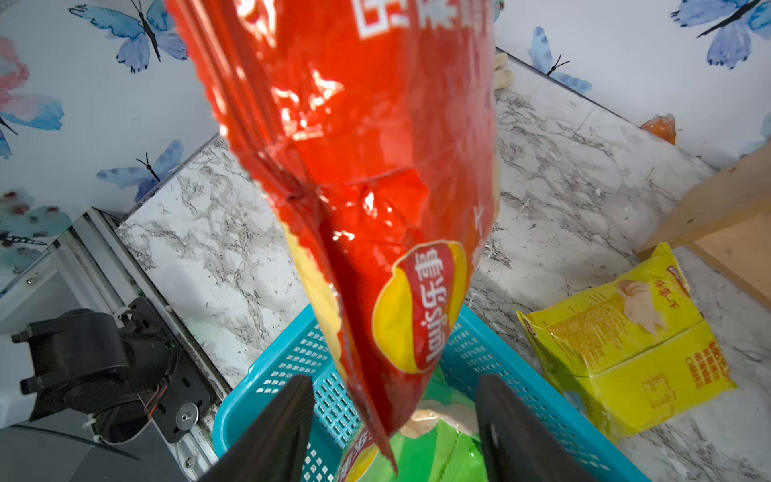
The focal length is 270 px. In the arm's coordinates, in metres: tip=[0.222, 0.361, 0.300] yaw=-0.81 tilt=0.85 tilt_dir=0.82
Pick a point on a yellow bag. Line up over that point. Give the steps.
Yellow bag: pixel (626, 346)
Going straight down, the gripper lands at: (403, 365)
Error right in the image ~ 0.243 m
Error up in the image ~ 0.022 m
Image right, in the arm's axes = (cos(yaw), sin(yaw)) = (cos(-0.81), sin(-0.81)) = (0.689, -0.724)
Image up, in the arm's axes = (-sin(yaw), cos(yaw)) = (0.724, 0.689)
Move = error right * image right + error up * image up = 0.243 * (0.689, -0.724) + 0.022 * (0.724, 0.689) = (0.183, -0.161) m
Goal = tip + move = (0.222, 0.361) + (0.183, -0.161) = (0.405, 0.200) m
Distance to move = sqrt(0.183**2 + (-0.161)**2) = 0.244 m
Lined up before the move (within 0.02 m)? 0.244 >= 0.02, so no
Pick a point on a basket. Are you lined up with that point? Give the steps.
Basket: pixel (276, 367)
Going straight down, the gripper lands at: (403, 365)
Error right in the image ~ -0.134 m
Error up in the image ~ -0.001 m
Image right, in the arm's axes = (cos(yaw), sin(yaw)) = (cos(-0.81), sin(-0.81)) = (0.689, -0.724)
Image up, in the arm's axes = (-sin(yaw), cos(yaw)) = (0.724, 0.689)
Move = error right * image right + error up * image up = -0.134 * (0.689, -0.724) + (-0.001) * (0.724, 0.689) = (-0.093, 0.096) m
Goal = tip + move = (0.222, 0.361) + (-0.093, 0.096) = (0.129, 0.457) m
Distance to move = sqrt((-0.093)**2 + 0.096**2) = 0.134 m
Lined up (within 0.02 m)? 0.134 >= 0.02, so no
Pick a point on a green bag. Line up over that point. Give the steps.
Green bag: pixel (442, 455)
Going straight down, the gripper lands at: (403, 365)
Error right in the image ~ 0.028 m
Error up in the image ~ -0.043 m
Image right, in the arm's axes = (cos(yaw), sin(yaw)) = (cos(-0.81), sin(-0.81)) = (0.689, -0.724)
Image up, in the arm's axes = (-sin(yaw), cos(yaw)) = (0.724, 0.689)
Move = error right * image right + error up * image up = 0.028 * (0.689, -0.724) + (-0.043) * (0.724, 0.689) = (-0.012, -0.050) m
Goal = tip + move = (0.222, 0.361) + (-0.012, -0.050) = (0.210, 0.311) m
Distance to move = sqrt((-0.012)**2 + (-0.050)**2) = 0.051 m
Lined up before the move (within 0.02 m)? 0.051 >= 0.02, so no
